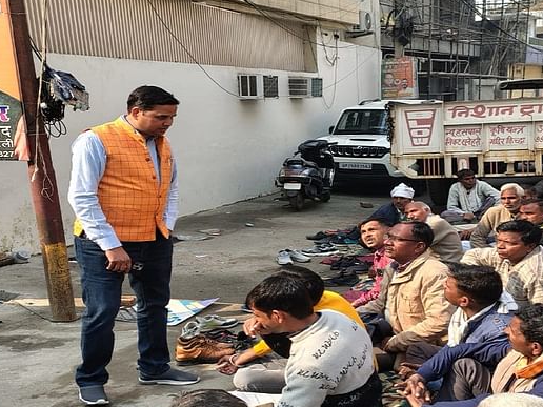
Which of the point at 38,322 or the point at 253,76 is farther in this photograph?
the point at 253,76

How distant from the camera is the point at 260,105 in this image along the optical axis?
12.4m

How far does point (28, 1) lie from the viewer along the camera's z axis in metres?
7.81

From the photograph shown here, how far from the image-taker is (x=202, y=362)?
14.8ft

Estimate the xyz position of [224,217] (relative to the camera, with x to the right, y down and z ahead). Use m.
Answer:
(-0.70, 0.21, 10.44)

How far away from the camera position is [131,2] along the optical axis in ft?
31.0

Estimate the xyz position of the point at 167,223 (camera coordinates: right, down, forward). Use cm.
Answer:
(-59, 12, 392)

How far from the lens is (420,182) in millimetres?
11837

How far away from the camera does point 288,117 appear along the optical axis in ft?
44.3

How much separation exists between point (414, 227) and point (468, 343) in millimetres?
1096

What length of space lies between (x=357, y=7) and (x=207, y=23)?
5.97 m

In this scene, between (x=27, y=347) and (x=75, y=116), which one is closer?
(x=27, y=347)

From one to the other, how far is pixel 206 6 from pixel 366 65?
691cm

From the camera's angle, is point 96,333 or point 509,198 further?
point 509,198

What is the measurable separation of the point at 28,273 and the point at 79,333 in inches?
80.6

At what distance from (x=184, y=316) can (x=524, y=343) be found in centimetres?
339

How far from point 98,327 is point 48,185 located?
5.77 ft

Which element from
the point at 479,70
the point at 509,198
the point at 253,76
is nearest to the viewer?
the point at 509,198

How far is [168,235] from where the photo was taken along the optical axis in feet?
12.9

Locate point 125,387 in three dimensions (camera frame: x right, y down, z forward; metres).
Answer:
(-0.87, 1.11, 4.11)

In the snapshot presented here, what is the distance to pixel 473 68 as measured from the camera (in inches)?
970

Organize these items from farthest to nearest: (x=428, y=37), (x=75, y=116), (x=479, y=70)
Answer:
(x=479, y=70), (x=428, y=37), (x=75, y=116)

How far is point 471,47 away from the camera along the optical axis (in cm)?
2359
